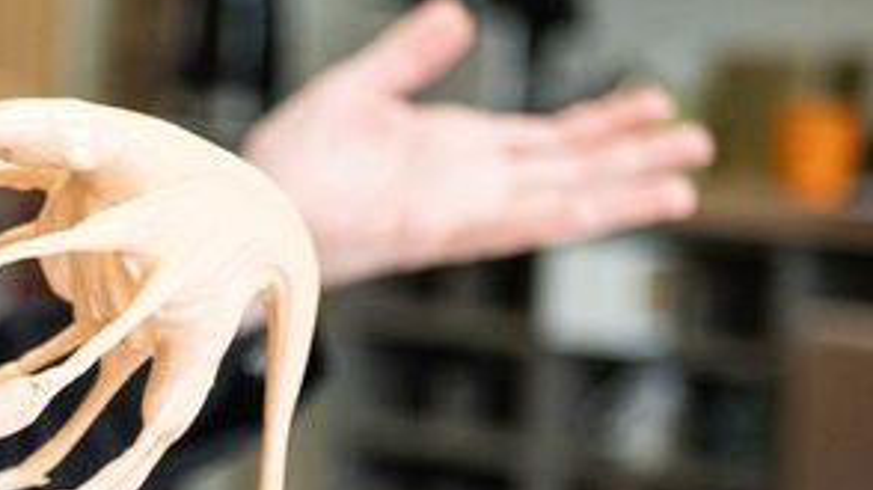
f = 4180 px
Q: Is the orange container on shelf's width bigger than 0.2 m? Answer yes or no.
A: No
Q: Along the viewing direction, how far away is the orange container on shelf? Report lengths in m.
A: 3.04 m
